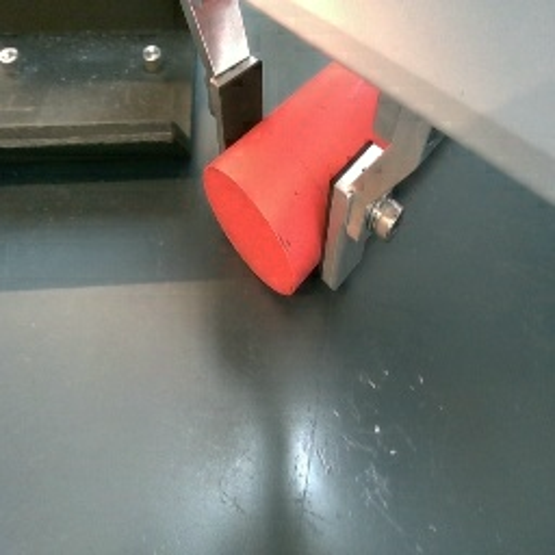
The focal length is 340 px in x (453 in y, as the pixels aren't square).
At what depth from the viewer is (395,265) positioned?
0.151 meters

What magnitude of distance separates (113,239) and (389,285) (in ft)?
0.404

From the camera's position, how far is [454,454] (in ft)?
0.399

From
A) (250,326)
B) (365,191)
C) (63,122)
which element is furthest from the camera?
(63,122)

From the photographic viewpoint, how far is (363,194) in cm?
11.1

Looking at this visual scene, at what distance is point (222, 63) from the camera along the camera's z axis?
138 millimetres

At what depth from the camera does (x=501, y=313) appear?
144mm

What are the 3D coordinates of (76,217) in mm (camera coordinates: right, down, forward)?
(-90, -21, 155)

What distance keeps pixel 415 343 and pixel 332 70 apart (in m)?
0.101

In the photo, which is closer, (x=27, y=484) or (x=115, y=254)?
(x=27, y=484)

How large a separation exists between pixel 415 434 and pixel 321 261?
0.061 meters

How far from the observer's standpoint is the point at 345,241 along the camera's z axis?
5.02 inches

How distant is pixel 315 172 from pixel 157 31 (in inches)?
5.26

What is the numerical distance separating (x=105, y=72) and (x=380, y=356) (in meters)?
0.180

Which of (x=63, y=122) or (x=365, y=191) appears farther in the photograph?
(x=63, y=122)

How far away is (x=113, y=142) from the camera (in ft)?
0.417

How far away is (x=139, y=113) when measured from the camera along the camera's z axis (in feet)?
0.566

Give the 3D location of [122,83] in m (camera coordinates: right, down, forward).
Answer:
(-0.080, -0.079, 0.181)

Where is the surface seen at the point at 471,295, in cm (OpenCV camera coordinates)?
(8.8, 0.6, 14.7)

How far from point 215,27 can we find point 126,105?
0.225 feet

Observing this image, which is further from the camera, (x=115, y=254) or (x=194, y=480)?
(x=115, y=254)

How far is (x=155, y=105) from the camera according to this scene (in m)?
0.175

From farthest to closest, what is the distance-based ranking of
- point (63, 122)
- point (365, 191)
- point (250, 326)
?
point (63, 122) > point (250, 326) > point (365, 191)
